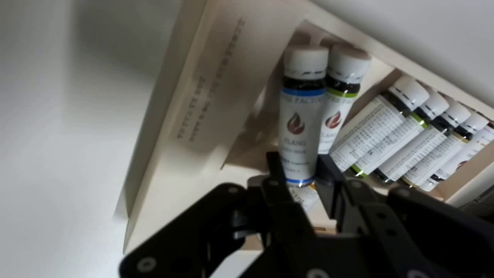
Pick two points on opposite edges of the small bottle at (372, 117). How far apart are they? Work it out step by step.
True size ≈ 2.4 cm
Opposite edges: (364, 107), (387, 135)
Size in the image = √((387 − 364)² + (135 − 107)²) = 36 px
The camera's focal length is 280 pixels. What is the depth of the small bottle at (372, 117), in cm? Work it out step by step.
Depth = focal length × true size / size in the image = 280 × 2.4 / 36 = 18.7 cm
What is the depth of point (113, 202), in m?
0.195
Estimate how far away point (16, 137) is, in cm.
14.6
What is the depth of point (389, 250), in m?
0.079
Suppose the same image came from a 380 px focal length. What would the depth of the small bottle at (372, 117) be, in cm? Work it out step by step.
Depth = focal length × true size / size in the image = 380 × 2.4 / 36 = 25.3 cm
